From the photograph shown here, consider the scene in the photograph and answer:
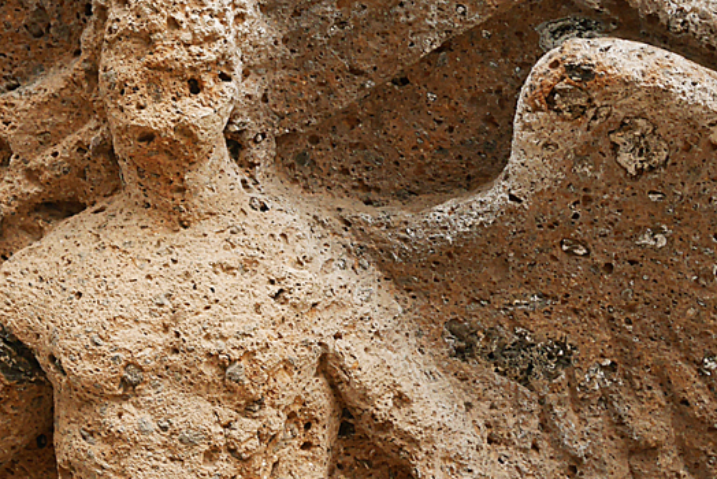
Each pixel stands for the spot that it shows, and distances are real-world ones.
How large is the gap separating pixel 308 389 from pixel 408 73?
0.39m

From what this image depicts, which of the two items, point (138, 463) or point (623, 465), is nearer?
point (138, 463)

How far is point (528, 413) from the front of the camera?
132 centimetres

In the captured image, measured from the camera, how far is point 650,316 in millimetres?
1295

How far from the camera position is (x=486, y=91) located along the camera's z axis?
4.29 ft

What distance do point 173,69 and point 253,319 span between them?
0.89ft

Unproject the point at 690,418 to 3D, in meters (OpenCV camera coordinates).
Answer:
(0.37, 0.20, 1.31)

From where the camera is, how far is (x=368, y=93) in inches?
51.1

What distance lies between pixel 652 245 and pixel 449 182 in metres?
0.24

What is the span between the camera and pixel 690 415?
131 cm

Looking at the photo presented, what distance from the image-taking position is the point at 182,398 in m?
1.10

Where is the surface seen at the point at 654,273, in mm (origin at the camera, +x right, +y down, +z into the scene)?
(324, 37, 1278)

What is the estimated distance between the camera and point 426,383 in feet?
4.16

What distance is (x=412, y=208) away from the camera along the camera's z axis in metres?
1.31

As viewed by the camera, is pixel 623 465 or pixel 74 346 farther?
pixel 623 465

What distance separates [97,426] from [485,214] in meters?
0.48

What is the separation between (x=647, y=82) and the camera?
3.85 ft

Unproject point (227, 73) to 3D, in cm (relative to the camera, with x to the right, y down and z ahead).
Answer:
(-14, -18, 116)

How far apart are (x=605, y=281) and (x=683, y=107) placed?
0.70ft

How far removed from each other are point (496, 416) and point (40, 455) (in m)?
0.53

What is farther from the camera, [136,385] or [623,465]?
[623,465]
